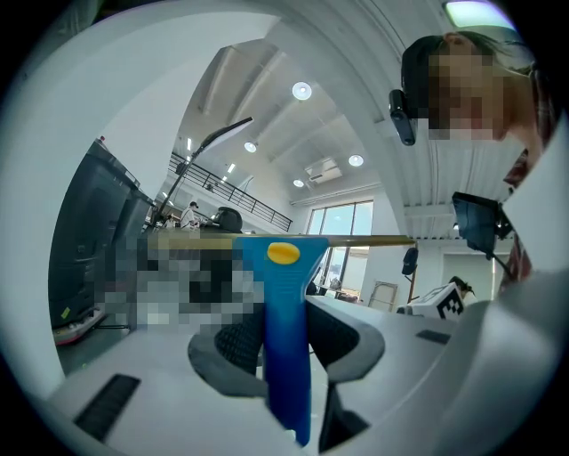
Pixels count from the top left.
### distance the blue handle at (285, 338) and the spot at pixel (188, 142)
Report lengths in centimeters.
~719 cm.

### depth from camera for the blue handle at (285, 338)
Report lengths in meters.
~0.08 m.

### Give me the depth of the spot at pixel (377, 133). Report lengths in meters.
~1.11 m.

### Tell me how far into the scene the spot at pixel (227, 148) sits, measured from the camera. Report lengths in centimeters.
~513 cm.

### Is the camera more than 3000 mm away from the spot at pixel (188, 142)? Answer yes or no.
Yes.

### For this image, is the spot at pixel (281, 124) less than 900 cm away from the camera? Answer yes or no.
Yes.

